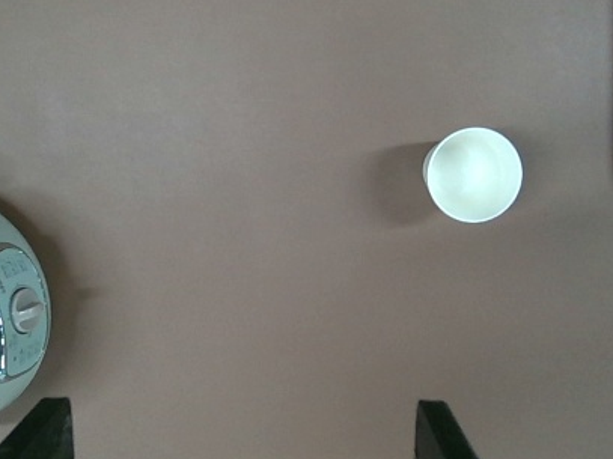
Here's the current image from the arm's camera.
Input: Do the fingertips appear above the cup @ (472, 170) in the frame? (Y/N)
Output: N.
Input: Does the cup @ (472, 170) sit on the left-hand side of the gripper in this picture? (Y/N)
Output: N
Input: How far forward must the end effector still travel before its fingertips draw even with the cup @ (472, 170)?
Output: Looks like 0.398 m.
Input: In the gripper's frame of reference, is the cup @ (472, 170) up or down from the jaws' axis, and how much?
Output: I'd say 0.066 m up.
